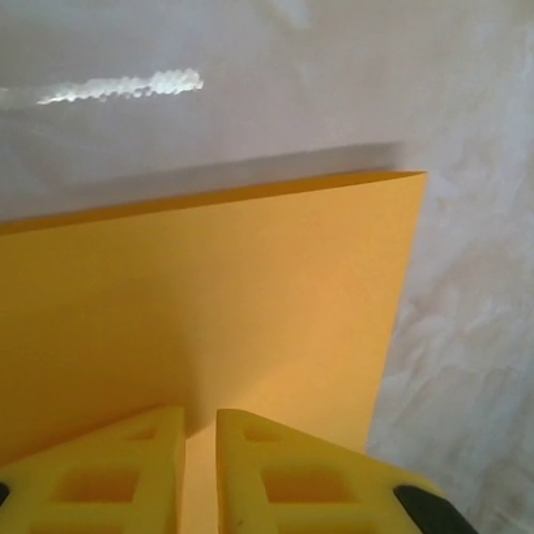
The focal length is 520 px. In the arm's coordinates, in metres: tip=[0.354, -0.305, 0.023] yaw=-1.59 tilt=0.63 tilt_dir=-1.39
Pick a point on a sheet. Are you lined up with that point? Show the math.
Sheet: at (180, 306)
Where the gripper would land if it went straight down: (197, 427)
Gap right in the image ≈ -0.004 m
Gap up in the image ≈ 0.027 m
Image right, in the arm's axes = (cos(yaw), sin(yaw)) = (cos(-1.59), sin(-1.59)) = (-0.019, -1.000)
Image up, in the arm's axes = (-sin(yaw), cos(yaw)) = (1.000, -0.019)
Move = gap right · image right + gap up · image up = -0.004 · (-0.019, -1.000) + 0.027 · (1.000, -0.019) = (0.027, 0.003) m
New position = tip + move = (0.354, -0.305) + (0.027, 0.003) = (0.381, -0.302) m
Length of the move = √(0.027² + 0.003²) = 0.027 m
Lined up (within 0.02 m)? 0.027 ≥ 0.02, so no
